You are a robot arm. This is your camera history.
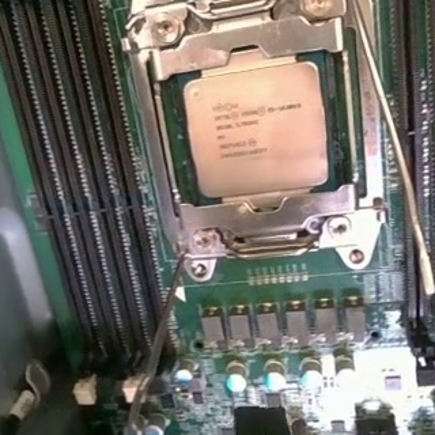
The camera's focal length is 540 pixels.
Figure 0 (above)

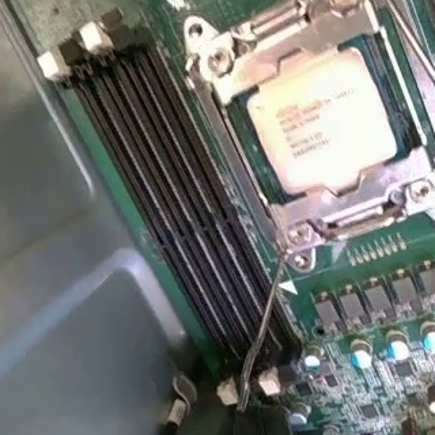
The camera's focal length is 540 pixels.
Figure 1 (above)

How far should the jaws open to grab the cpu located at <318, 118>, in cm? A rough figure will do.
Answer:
4cm
